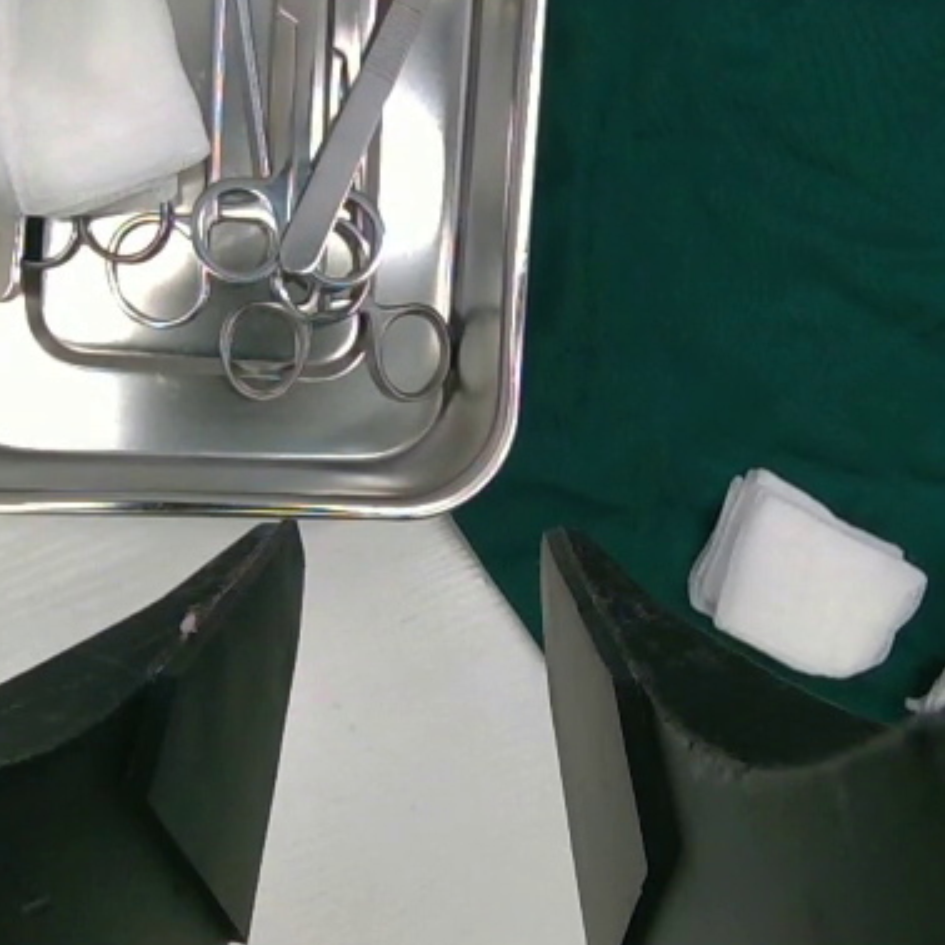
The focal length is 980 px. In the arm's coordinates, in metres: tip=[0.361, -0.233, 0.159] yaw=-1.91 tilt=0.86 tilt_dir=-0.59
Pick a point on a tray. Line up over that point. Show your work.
Tray: pixel (63, 408)
Spot straight below the gripper: (301, 460)
Offset right in the image ≈ -0.064 m
Offset up in the image ≈ 0.017 m
Image right, in the arm's axes = (cos(yaw), sin(yaw)) = (cos(-1.91), sin(-1.91)) = (-0.333, -0.943)
Image up, in the arm's axes = (-sin(yaw), cos(yaw)) = (0.943, -0.333)
Move = offset right × image right + offset up × image up = -0.064 × (-0.333, -0.943) + 0.017 × (0.943, -0.333) = (0.037, 0.055) m
Goal = tip + move = (0.361, -0.233) + (0.037, 0.055) = (0.398, -0.178) m
Distance to move = √(0.037² + 0.055²) = 0.066 m
Already lined up (within 0.02 m)? 0.066 ≥ 0.02, so no
